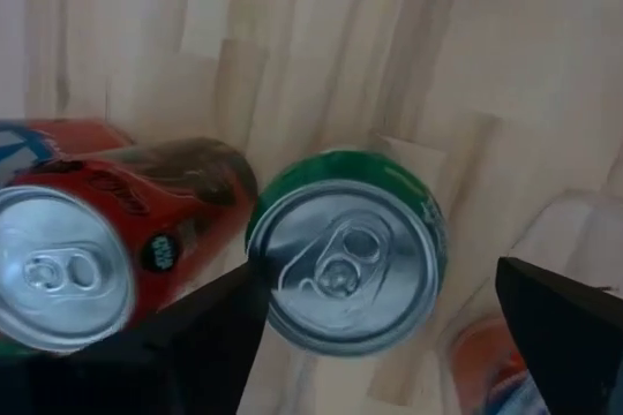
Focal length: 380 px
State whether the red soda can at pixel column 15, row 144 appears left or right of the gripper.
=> left
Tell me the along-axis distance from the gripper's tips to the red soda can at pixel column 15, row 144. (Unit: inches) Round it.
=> 2
